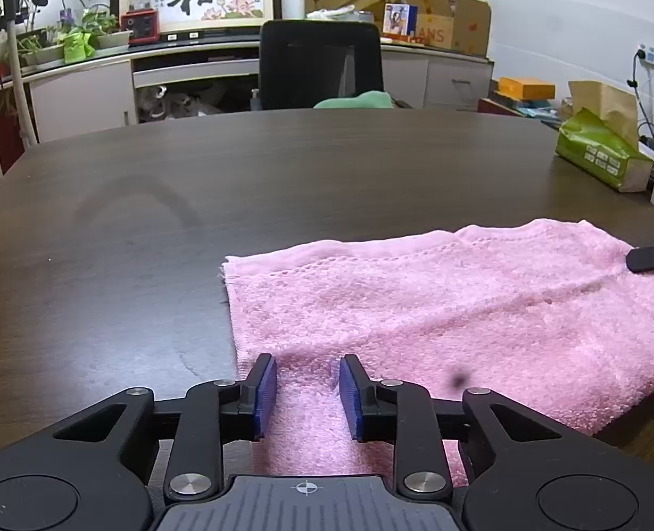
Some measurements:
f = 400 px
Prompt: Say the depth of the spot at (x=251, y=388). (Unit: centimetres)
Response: ~10.6 centimetres

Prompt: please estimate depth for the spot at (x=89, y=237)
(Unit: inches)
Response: ~10.0 inches

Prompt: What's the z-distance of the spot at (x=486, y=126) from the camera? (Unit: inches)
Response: ~23.9 inches

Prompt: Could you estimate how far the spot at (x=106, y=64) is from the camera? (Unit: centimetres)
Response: ~113.0 centimetres

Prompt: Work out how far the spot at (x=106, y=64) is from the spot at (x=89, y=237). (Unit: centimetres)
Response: ~127.9 centimetres

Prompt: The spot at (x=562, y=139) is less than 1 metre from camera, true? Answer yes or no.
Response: yes

